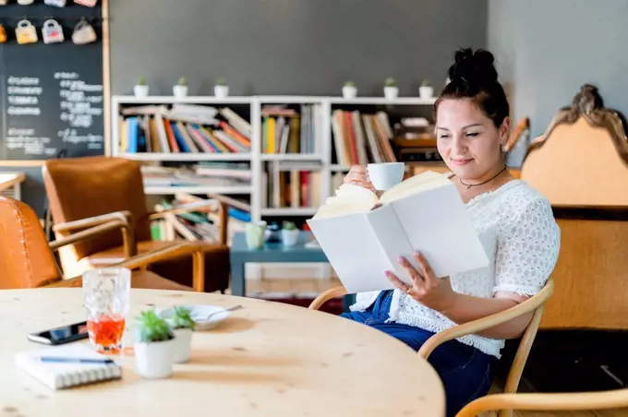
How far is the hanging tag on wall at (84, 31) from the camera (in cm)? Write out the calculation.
Edges: (83, 19), (83, 44)
Real span across the line of sight ≈ 15.9 cm
Span in pixels = 44 - 19 = 25 px
Focal length ≈ 780 px
Distance from the camera = focal length * real span / span in pixels = 780 * 15.9 / 25 = 496.1 cm
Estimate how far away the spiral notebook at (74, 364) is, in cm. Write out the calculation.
Edges: (15, 357), (121, 377)
Real span across the line of sight ≈ 15.4 cm
Span in pixels = sqrt((121 - 15)^2 + (377 - 357)^2) = 108 px
Distance from the camera = focal length * real span / span in pixels = 780 * 15.4 / 108 = 111.2 cm
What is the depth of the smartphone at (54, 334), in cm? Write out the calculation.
Edges: (29, 339), (87, 326)
Real span across the line of sight ≈ 10.0 cm
Span in pixels = sqrt((87 - 29)^2 + (339 - 326)^2) = 59 px
Distance from the camera = focal length * real span / span in pixels = 780 * 10.0 / 59 = 132.2 cm
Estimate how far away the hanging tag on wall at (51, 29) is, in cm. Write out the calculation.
Edges: (51, 18), (51, 43)
Real span across the line of sight ≈ 15.5 cm
Span in pixels = 43 - 18 = 25 px
Distance from the camera = focal length * real span / span in pixels = 780 * 15.5 / 25 = 483.6 cm
